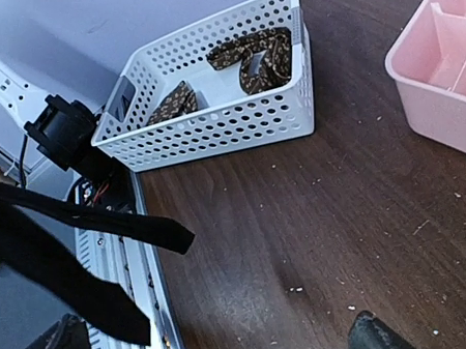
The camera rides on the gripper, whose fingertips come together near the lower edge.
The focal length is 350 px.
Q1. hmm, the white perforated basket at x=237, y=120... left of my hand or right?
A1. Right

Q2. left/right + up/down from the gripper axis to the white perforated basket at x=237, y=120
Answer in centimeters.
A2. Right by 2.5 cm, down by 3.4 cm

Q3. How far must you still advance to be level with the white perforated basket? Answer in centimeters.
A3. 29.0 cm

